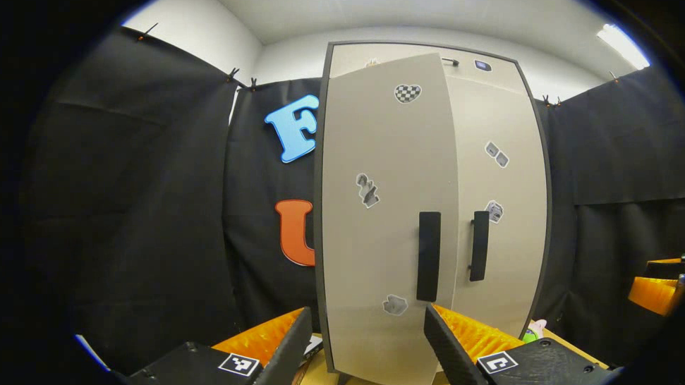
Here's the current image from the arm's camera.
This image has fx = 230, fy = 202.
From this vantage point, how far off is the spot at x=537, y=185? 32.1 cm
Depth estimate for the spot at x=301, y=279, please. 87.3 cm
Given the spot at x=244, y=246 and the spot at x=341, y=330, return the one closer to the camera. the spot at x=341, y=330
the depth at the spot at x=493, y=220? 32.1 cm
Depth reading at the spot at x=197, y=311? 60.4 cm
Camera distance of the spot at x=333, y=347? 39.8 cm
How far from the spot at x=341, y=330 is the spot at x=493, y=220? 38.4 cm
